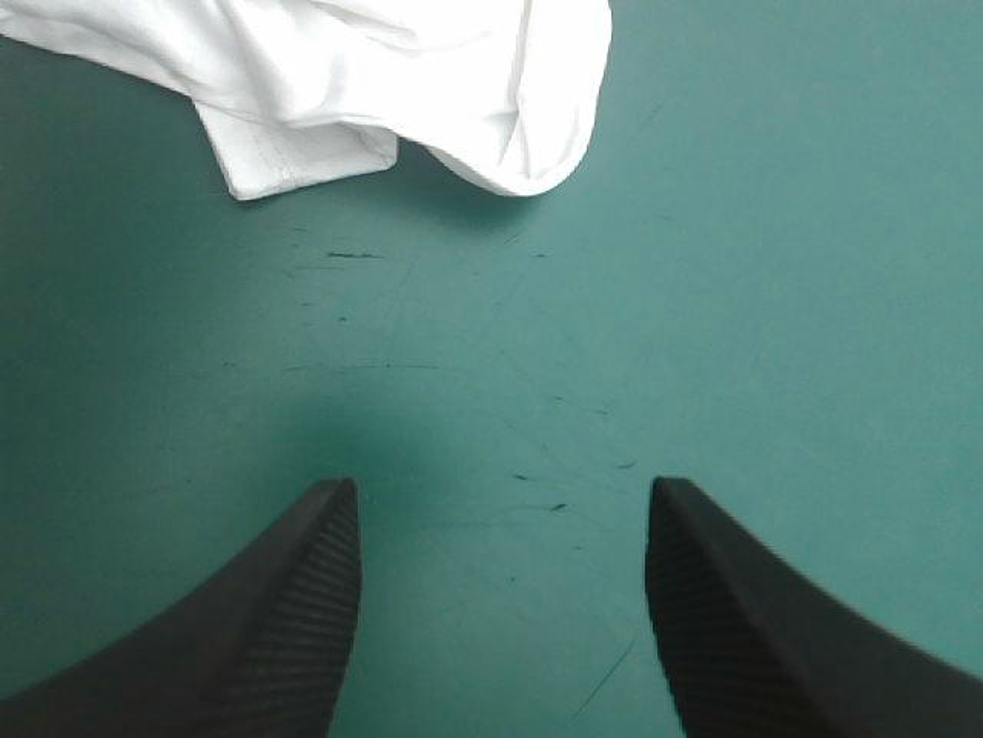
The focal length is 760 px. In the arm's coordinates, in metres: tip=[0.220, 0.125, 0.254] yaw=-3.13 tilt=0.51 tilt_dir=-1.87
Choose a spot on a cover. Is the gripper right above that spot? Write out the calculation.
Cover: pixel (446, 85)
Where the gripper would land: (412, 470)
Offset right in the picture ≈ 0.008 m
Offset up in the picture ≈ 0.156 m
Picture right, in the arm's axes = (cos(yaw), sin(yaw)) = (cos(-3.13), sin(-3.13)) = (-1.000, -0.012)
Picture up, in the arm's axes = (-sin(yaw), cos(yaw)) = (0.012, -1.000)
Move = offset right × picture right + offset up × picture up = 0.008 × (-1.000, -0.012) + 0.156 × (0.012, -1.000) = (-0.006, -0.156) m
Target = tip + move = (0.220, 0.125) + (-0.006, -0.156) = (0.214, -0.031) m
Length of the move = √((-0.006)² + (-0.156)²) = 0.156 m
Lined up (within 0.02 m)? 0.156 ≥ 0.02, so no
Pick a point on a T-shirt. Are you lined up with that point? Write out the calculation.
T-shirt: pixel (383, 76)
Where the gripper would land: (412, 470)
Offset right in the picture ≈ -0.017 m
Offset up in the picture ≈ 0.156 m
Picture right, in the arm's axes = (cos(yaw), sin(yaw)) = (cos(-3.13), sin(-3.13)) = (-1.000, -0.012)
Picture up, in the arm's axes = (-sin(yaw), cos(yaw)) = (0.012, -1.000)
Move = offset right × picture right + offset up × picture up = -0.017 × (-1.000, -0.012) + 0.156 × (0.012, -1.000) = (0.019, -0.156) m
Target = tip + move = (0.220, 0.125) + (0.019, -0.156) = (0.239, -0.031) m
Length of the move = √(0.019² + (-0.156)²) = 0.157 m
Lined up (within 0.02 m)? 0.157 ≥ 0.02, so no
